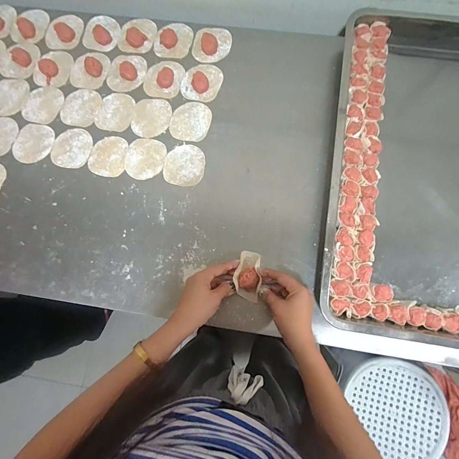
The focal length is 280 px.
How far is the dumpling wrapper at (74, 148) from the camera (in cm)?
55.8
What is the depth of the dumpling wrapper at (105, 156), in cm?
54.9
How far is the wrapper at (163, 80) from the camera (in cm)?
57.1
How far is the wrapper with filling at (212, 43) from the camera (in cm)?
58.6
